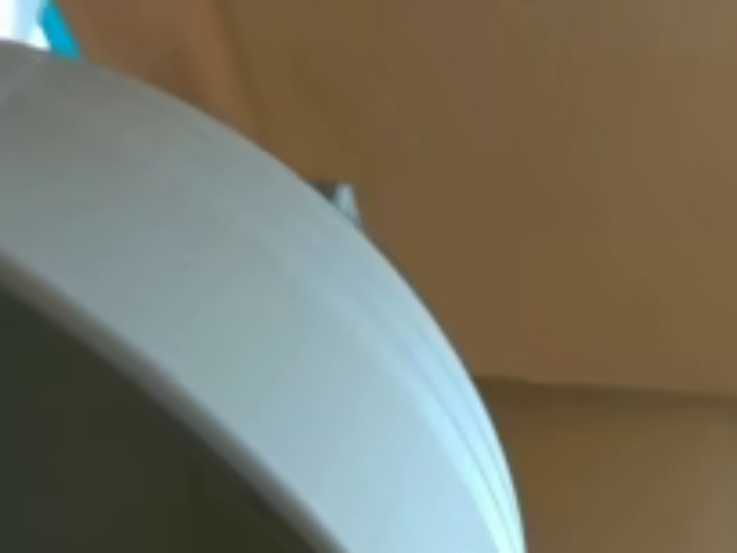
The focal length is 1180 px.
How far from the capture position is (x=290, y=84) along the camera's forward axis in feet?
2.609

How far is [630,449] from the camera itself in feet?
4.057

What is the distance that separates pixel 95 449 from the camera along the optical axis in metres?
0.134

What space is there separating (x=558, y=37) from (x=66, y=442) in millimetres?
609

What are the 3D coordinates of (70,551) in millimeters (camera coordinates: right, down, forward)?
(-34, 32, 142)

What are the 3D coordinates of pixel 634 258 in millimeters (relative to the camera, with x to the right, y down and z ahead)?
(217, -15, 939)

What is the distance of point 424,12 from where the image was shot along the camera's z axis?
705 mm

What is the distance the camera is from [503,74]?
0.743 m

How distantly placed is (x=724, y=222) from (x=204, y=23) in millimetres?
415

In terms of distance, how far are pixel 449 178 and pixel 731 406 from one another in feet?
1.833

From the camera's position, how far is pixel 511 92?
0.762m

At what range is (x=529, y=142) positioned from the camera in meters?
0.812

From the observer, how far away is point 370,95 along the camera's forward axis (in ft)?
2.587

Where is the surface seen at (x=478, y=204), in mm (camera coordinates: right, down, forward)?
(86, -54, 895)

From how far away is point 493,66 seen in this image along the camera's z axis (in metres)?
0.741
